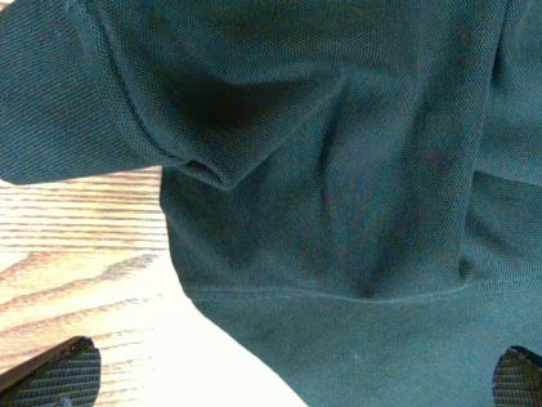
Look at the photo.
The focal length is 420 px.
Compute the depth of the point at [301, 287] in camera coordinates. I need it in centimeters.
15.8 cm.
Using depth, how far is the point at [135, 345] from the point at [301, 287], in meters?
0.092 m.
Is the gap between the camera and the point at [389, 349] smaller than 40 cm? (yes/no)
Yes.
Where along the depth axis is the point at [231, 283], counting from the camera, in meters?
0.164 m.
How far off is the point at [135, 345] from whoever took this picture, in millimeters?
198 mm.
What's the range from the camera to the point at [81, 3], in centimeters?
12.2 cm.
